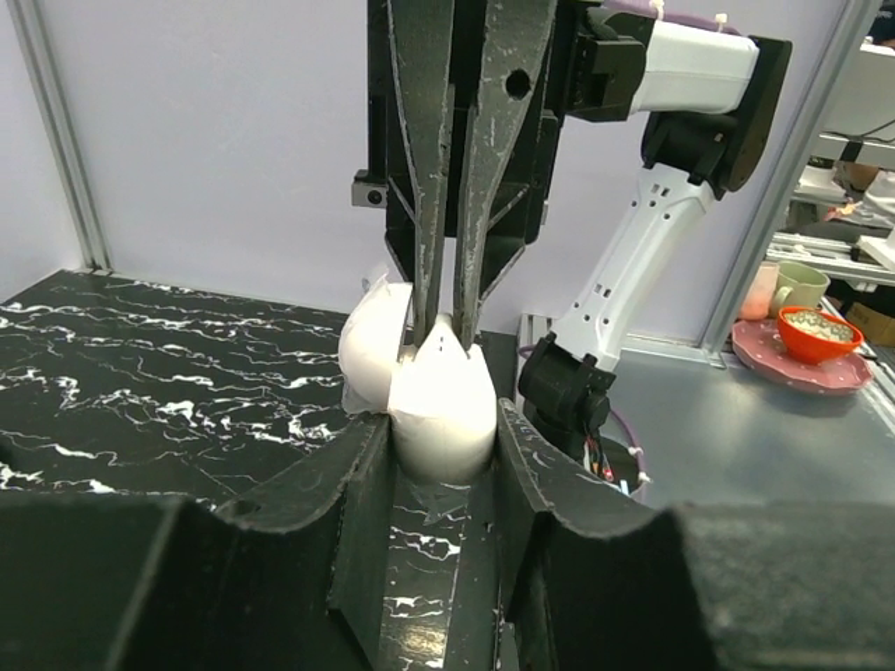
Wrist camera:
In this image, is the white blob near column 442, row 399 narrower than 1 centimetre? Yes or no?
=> No
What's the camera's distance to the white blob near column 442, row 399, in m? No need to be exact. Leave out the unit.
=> 0.12
